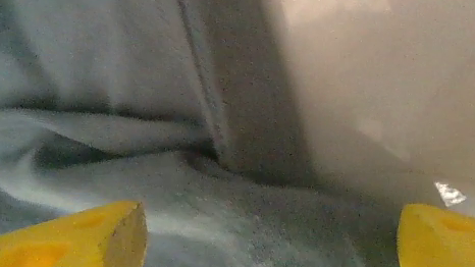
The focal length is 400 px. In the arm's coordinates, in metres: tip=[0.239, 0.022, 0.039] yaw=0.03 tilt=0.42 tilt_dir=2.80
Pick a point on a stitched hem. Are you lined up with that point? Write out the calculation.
Stitched hem: pixel (182, 6)
Where the gripper would land: (296, 184)
Gap right in the image ≈ -0.034 m
Gap up in the image ≈ 0.046 m
Image right, in the arm's axes = (cos(yaw), sin(yaw)) = (cos(0.03), sin(0.03)) = (1.000, 0.030)
Image up, in the arm's axes = (-sin(yaw), cos(yaw)) = (-0.030, 1.000)
Move = gap right × image right + gap up × image up = -0.034 × (1.000, 0.030) + 0.046 × (-0.030, 1.000) = (-0.035, 0.045) m
Target = tip + move = (0.239, 0.022) + (-0.035, 0.045) = (0.204, 0.067) m
Length of the move = √((-0.035)² + 0.045²) = 0.057 m
Lined up (within 0.02 m)? 0.057 ≥ 0.02, so no
